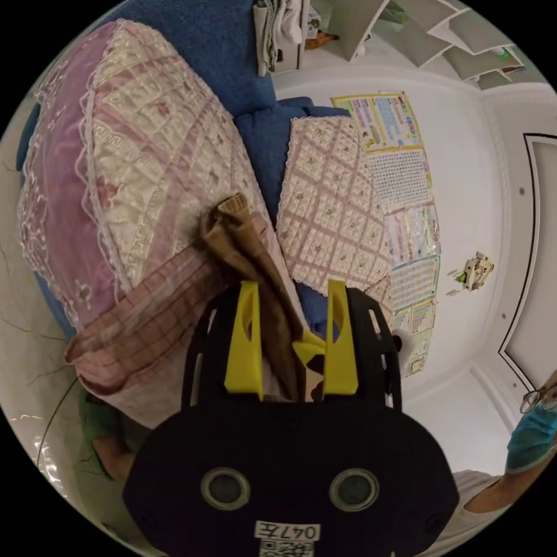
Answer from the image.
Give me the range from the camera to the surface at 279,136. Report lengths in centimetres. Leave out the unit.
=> 100.5
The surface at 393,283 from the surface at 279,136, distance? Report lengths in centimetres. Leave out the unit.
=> 243.3
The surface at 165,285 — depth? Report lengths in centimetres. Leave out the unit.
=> 26.8
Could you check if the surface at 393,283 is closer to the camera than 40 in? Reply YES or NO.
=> NO
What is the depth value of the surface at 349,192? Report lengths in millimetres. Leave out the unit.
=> 1312
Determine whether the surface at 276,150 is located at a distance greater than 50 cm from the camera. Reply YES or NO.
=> YES
